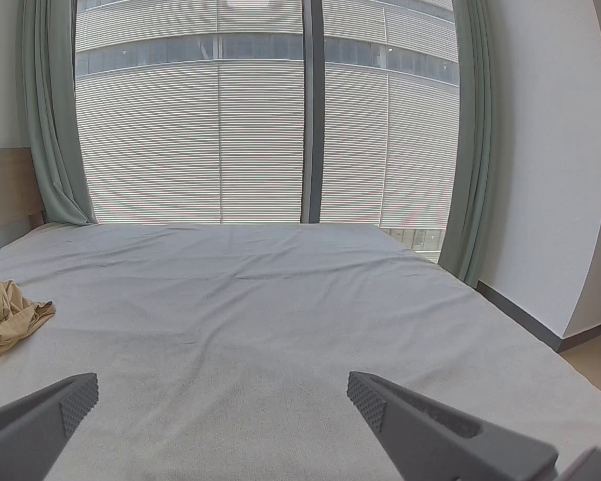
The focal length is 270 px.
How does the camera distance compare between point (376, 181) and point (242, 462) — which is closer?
point (242, 462)

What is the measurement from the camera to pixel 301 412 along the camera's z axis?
37.2 centimetres

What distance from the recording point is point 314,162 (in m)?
1.448

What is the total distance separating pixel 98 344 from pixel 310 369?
1.398 ft

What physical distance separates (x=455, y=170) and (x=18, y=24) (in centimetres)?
272.6

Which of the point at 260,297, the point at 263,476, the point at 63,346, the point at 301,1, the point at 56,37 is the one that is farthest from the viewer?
the point at 301,1

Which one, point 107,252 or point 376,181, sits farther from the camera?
point 376,181

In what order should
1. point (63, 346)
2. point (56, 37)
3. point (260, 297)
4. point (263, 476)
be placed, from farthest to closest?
1. point (56, 37)
2. point (260, 297)
3. point (63, 346)
4. point (263, 476)

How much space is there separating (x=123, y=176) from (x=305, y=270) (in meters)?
1.178

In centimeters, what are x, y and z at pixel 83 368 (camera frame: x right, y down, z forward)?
(-37.8, 24.1, 35.3)

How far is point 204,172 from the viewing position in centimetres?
142.7

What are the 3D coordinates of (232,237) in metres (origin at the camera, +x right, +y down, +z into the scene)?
(-0.303, -0.015, 1.188)

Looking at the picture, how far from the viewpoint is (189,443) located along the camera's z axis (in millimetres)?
288

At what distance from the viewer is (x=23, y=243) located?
0.801 m

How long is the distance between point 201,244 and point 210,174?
0.561 meters

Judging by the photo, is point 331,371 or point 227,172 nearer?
point 331,371

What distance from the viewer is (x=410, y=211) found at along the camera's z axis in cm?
169.4

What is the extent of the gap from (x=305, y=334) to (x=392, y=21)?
1806mm

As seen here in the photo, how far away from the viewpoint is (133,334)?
0.473 metres

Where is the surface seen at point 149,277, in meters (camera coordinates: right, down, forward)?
(-0.453, 0.116, 0.725)

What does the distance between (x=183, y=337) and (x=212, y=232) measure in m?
0.781

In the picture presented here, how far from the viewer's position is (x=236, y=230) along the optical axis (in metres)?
1.281

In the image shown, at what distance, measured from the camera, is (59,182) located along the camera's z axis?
3.445ft
